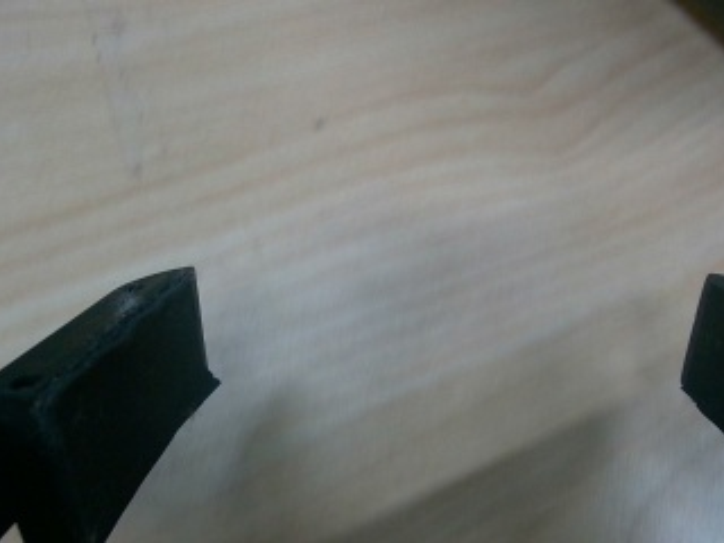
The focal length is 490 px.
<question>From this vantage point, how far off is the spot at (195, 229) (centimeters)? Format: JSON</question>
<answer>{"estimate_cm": 13.7}</answer>
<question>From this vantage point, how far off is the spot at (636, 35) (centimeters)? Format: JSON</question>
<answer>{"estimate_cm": 16.2}</answer>
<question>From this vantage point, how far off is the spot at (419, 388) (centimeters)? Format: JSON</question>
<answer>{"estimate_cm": 11.1}</answer>
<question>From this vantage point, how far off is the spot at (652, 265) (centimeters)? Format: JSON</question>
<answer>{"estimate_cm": 12.2}</answer>
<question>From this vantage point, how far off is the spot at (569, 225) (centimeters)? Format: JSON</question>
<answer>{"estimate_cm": 12.9}</answer>
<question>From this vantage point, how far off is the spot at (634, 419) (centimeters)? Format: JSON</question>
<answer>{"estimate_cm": 10.6}</answer>
